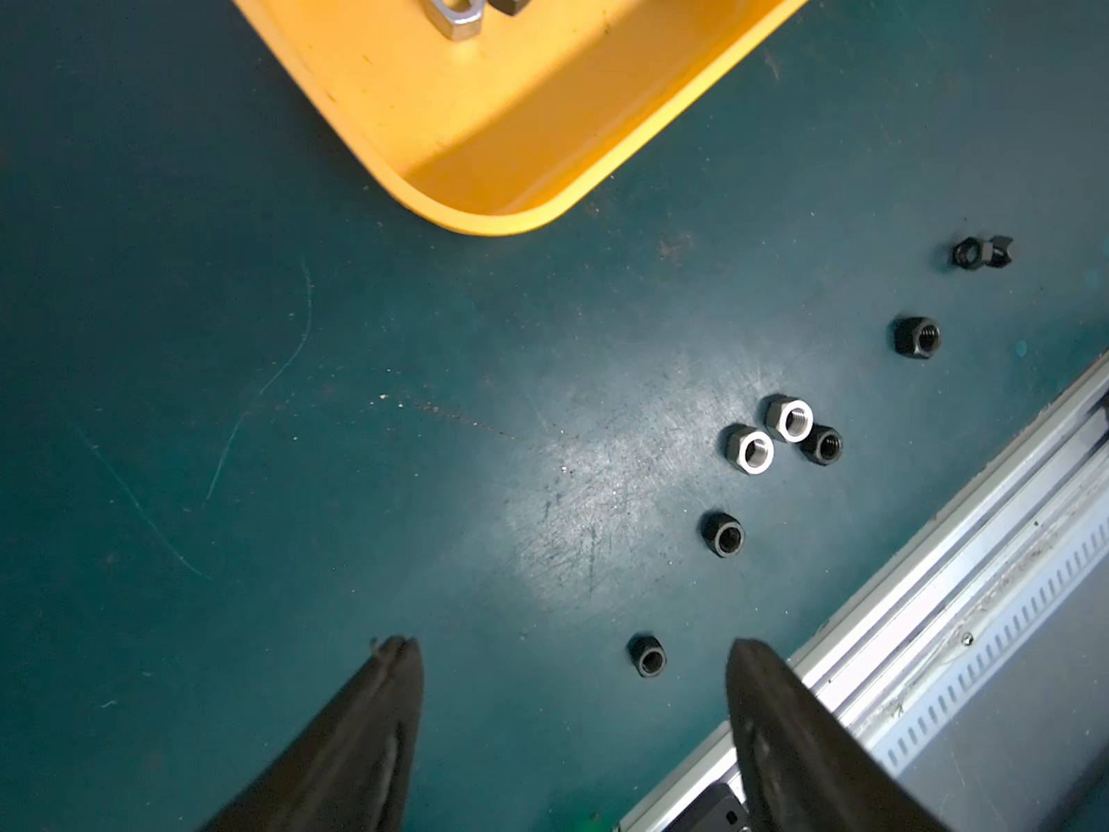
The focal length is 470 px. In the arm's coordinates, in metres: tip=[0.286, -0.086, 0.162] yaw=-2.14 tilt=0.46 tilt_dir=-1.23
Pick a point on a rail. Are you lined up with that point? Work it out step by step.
Rail: at (983, 548)
Spot straight below the gripper: (489, 474)
Offset right in the picture ≈ 0.371 m
Offset up in the picture ≈ -0.085 m
Picture right, in the arm's axes = (cos(yaw), sin(yaw)) = (cos(-2.14), sin(-2.14)) = (-0.539, -0.842)
Picture up, in the arm's axes = (-sin(yaw), cos(yaw)) = (0.842, -0.539)
Move = offset right × picture right + offset up × picture up = 0.371 × (-0.539, -0.842) + (-0.085) × (0.842, -0.539) = (-0.272, -0.267) m
Target = tip + move = (0.286, -0.086) + (-0.272, -0.267) = (0.014, -0.353) m
Length of the move = √((-0.272)² + (-0.267)²) = 0.381 m
Lined up (within 0.02 m)? 0.381 ≥ 0.02, so no
